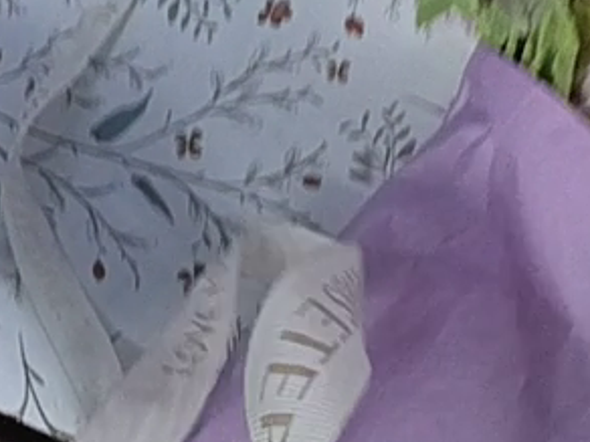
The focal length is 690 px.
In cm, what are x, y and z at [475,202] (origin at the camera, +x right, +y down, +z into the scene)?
(6.2, -0.6, 23.1)

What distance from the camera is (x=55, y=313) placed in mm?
280

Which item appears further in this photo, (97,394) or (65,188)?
(65,188)

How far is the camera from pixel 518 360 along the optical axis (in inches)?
6.95

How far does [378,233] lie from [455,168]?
3.7 centimetres

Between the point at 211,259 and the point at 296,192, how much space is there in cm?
4.5

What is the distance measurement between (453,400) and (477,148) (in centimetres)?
9.8

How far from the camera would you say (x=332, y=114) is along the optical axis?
0.303 metres

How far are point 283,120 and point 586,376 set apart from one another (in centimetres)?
18.6

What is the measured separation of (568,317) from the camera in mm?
165

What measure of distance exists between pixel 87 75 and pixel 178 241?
0.323 feet

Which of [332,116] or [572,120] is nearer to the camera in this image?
[572,120]

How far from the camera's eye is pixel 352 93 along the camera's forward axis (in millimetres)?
305

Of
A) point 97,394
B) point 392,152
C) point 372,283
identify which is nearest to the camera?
point 372,283

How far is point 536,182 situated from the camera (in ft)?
0.632

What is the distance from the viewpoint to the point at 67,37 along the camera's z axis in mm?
326

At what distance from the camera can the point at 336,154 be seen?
296 millimetres

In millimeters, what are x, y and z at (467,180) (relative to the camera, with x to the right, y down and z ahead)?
(61, -14, 239)

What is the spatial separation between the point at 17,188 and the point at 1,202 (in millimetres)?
10

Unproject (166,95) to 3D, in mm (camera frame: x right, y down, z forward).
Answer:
(-59, -57, 310)

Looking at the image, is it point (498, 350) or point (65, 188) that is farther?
point (65, 188)

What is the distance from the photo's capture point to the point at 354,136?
298mm

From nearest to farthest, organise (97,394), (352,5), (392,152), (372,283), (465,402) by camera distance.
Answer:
(465,402) < (372,283) < (97,394) < (392,152) < (352,5)
